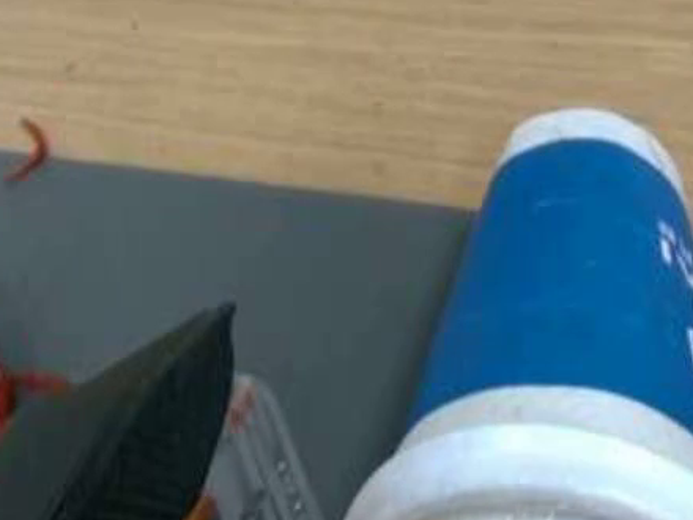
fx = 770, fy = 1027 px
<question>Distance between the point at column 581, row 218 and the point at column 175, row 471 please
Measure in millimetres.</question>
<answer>~119 mm.</answer>
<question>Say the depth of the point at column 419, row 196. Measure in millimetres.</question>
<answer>~300 mm.</answer>
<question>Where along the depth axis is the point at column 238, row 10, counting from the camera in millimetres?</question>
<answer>~387 mm.</answer>
